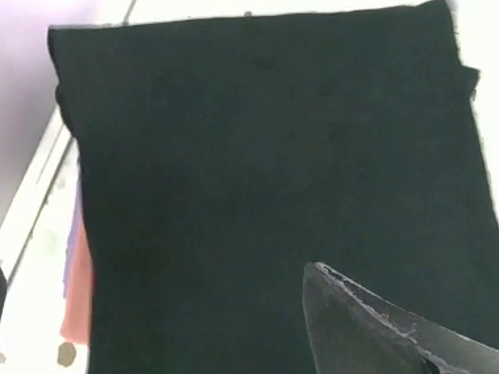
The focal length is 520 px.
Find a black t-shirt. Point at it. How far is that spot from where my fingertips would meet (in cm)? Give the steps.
Where the fingertips would meet: pixel (151, 273), depth ≈ 14.8 cm
Black t-shirt: pixel (277, 198), depth ≈ 30.6 cm
Ahead = object depth - fingertip depth = 30.6 - 14.8 = 15.8 cm
Right of the fingertips ≈ 6.6 cm
Down from the fingertips ≈ -1.9 cm
Total distance = sqrt(ahead^2 + right^2 + down^2) = sqrt(15.8^2 + 6.6^2 + (-1.9)^2) = 17.2 cm
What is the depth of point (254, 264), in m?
0.30
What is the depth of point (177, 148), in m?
0.31
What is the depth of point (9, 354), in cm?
37.2
